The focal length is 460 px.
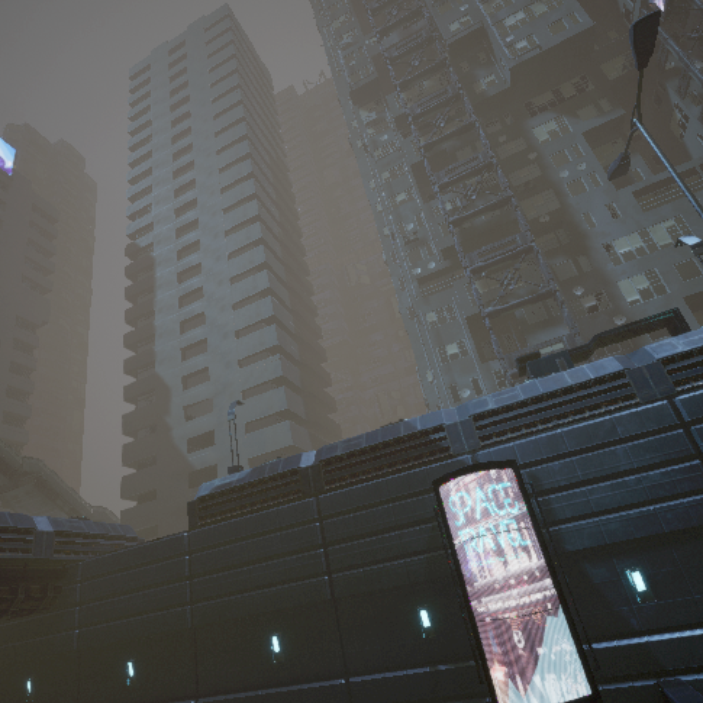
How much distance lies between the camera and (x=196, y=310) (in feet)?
144

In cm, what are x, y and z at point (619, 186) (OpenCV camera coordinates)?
(1903, -1161, 3538)

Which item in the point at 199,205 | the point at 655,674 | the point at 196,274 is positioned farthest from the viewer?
the point at 199,205

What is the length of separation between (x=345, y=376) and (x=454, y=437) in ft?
182

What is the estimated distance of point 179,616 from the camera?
17.0 m

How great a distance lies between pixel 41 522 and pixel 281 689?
13.3 m

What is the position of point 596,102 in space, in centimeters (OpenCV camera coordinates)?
(1805, -1829, 3720)

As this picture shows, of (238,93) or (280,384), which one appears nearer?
(280,384)

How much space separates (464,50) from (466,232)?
18234 millimetres

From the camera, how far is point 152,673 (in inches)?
657

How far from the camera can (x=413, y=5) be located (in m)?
49.9

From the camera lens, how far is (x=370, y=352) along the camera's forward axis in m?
73.1

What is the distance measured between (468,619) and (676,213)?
97.8ft

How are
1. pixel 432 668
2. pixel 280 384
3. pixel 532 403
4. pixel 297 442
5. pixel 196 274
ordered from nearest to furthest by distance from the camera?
pixel 432 668
pixel 532 403
pixel 297 442
pixel 280 384
pixel 196 274

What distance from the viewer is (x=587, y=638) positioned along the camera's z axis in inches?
495

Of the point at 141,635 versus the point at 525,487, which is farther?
the point at 141,635

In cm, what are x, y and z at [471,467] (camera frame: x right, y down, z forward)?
(369, 363, 1431)

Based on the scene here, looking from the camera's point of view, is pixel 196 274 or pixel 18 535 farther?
pixel 196 274

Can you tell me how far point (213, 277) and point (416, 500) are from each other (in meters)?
35.3

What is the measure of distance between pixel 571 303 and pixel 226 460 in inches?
1082

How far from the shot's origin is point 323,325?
74754 millimetres

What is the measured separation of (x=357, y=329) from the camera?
7494 centimetres

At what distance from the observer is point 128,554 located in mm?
19027
